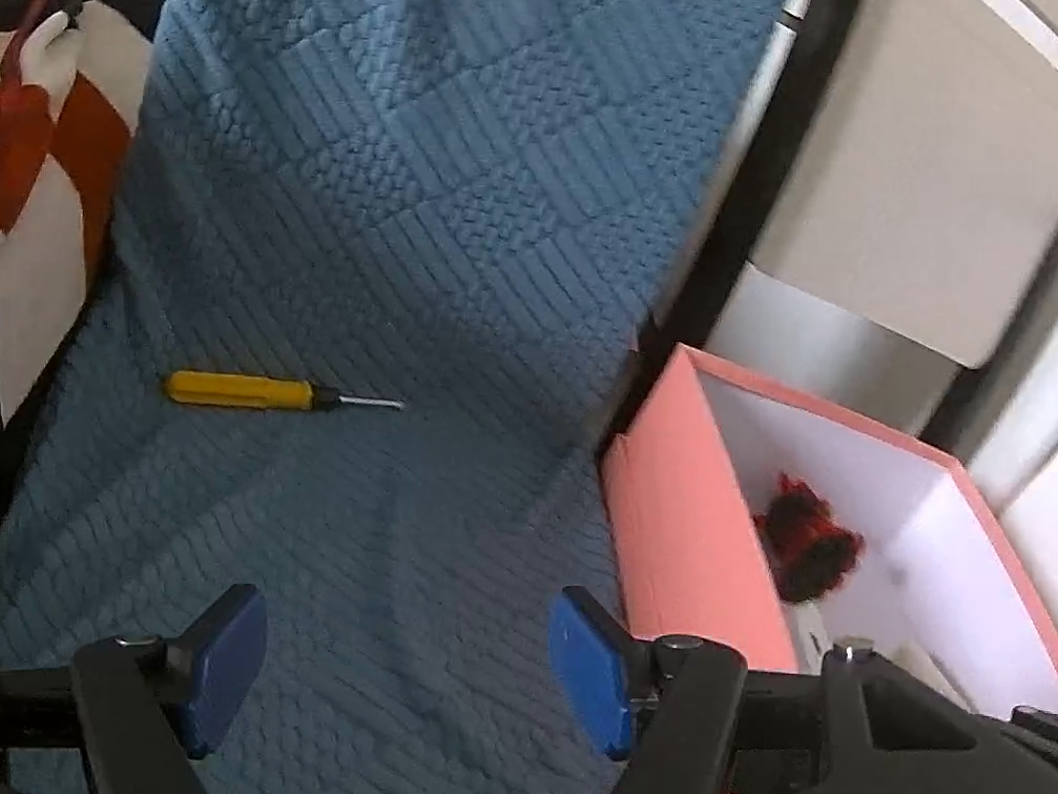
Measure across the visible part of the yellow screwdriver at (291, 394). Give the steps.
Real span ≈ 16.5 cm
Edges: (165, 385), (403, 402)
Apparent span = √((403 − 165)² + (402 − 385)²) = 239 px
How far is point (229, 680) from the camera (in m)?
0.11
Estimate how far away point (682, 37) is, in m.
0.41
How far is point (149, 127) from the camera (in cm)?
42.3
